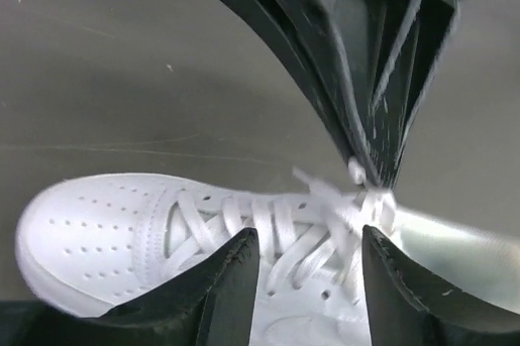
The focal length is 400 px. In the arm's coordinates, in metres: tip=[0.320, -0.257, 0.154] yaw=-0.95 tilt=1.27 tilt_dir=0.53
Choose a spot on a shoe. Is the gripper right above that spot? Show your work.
Shoe: at (102, 238)
Spot straight below the gripper: (286, 258)
Offset right in the picture: about -0.090 m
Offset up in the picture: about 0.012 m
Picture right, in the arm's axes = (cos(yaw), sin(yaw)) = (cos(-0.95), sin(-0.95)) = (0.582, -0.813)
Picture up, in the arm's axes = (-sin(yaw), cos(yaw)) = (0.813, 0.582)
Move = offset right * picture right + offset up * picture up = -0.090 * (0.582, -0.813) + 0.012 * (0.813, 0.582) = (-0.043, 0.080) m
Target = tip + move = (0.320, -0.257) + (-0.043, 0.080) = (0.277, -0.177) m
Length of the move = sqrt((-0.043)^2 + 0.080^2) = 0.091 m
Lined up (within 0.02 m)? 0.091 >= 0.02, so no
